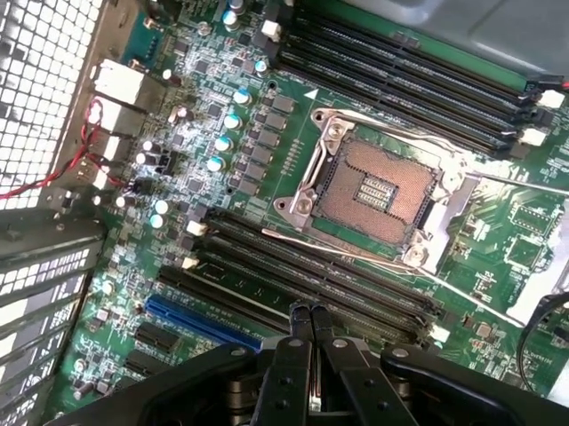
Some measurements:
what is distance of the open CPU socket @ (373, 191) to the camera
Roughly is fine. Answer in a sentence.
=> It's roughly 0.20 metres from the lens.
Identify whichever of the point at (98, 111) and the point at (305, 384) lies farther from the camera. Answer in a sentence.
=> It's the point at (98, 111).
Please report the distance between the lens and the point at (407, 104). Roughly is fine. Tell me briefly.
=> Approximately 0.20 metres.
For this image, determine the depth of the point at (159, 288). Roughly is fine. Tell me briefly.
=> Roughly 0.22 metres.
How far away does the point at (426, 158) sit from the point where this was shot? Roughly is fine. Tell me briefly.
=> 0.20 metres, roughly.
